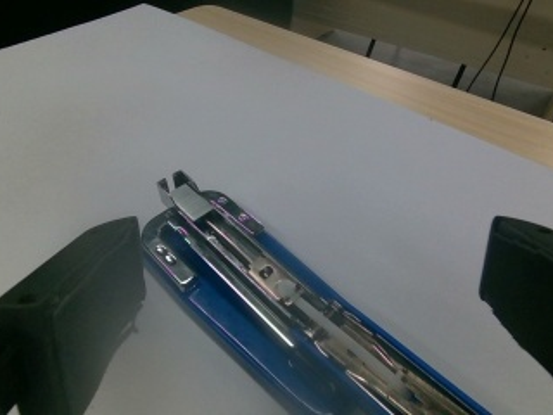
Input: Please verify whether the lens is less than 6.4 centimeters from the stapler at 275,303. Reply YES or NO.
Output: NO.
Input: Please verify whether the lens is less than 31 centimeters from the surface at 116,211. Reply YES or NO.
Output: YES.
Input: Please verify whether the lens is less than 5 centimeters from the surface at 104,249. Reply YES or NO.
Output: NO.
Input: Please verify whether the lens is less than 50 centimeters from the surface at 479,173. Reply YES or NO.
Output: YES.
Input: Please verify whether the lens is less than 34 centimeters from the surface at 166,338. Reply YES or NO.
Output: YES.
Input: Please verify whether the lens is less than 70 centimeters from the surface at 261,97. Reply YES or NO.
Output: YES.
